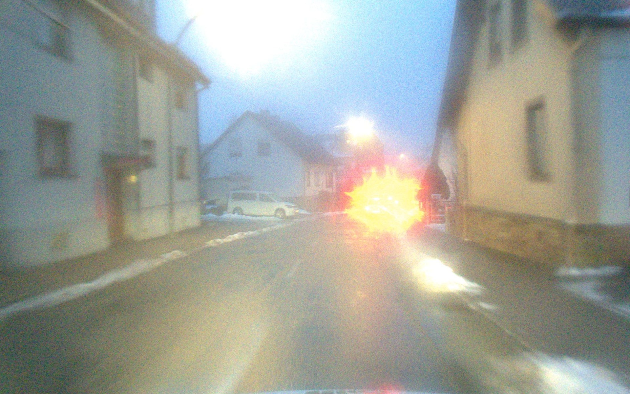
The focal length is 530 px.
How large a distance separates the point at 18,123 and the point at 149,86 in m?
7.96

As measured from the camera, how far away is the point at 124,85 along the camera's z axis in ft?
52.3

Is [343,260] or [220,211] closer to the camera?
[343,260]

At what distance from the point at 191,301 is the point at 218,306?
0.52m

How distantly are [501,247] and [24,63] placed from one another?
11.9m

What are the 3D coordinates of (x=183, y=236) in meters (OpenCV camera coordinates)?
(-4.85, 1.45, 18.84)

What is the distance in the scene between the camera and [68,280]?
960cm

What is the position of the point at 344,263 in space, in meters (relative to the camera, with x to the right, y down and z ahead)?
(0.55, 1.52, 12.22)

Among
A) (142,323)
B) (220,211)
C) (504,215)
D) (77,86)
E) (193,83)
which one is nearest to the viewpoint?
(142,323)

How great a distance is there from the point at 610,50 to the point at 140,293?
9.11 metres

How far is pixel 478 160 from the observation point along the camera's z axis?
16468 mm

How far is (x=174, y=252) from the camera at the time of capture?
45.8ft

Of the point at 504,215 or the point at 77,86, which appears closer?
the point at 77,86

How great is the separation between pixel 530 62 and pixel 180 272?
883 centimetres

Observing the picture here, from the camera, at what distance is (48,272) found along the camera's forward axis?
10213 millimetres

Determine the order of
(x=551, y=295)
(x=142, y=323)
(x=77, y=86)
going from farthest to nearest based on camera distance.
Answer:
(x=77, y=86) → (x=551, y=295) → (x=142, y=323)

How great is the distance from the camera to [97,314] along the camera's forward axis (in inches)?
282

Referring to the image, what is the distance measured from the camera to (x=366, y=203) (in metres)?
37.9

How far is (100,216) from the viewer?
1357 cm

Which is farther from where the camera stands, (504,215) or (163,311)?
(504,215)

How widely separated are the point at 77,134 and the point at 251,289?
21.5 ft

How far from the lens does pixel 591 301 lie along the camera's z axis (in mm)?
7434

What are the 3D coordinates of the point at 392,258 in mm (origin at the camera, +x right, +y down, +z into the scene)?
(1854, 1579, 13616)
